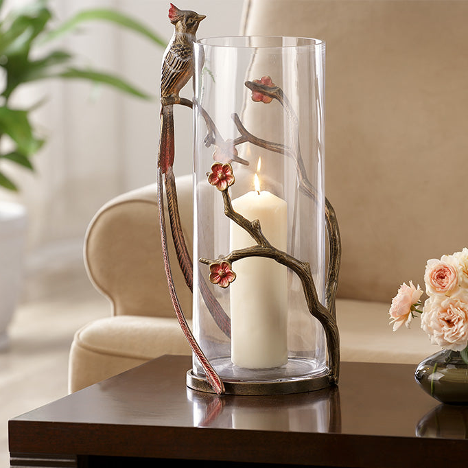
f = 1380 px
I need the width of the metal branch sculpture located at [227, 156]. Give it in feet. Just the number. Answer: 0.6
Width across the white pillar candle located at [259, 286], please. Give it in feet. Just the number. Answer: 0.2
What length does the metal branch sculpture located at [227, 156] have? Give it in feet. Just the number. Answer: 1.7
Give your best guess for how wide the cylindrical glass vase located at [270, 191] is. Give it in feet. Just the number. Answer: 0.5
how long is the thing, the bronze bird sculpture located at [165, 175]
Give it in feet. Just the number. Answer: 1.6
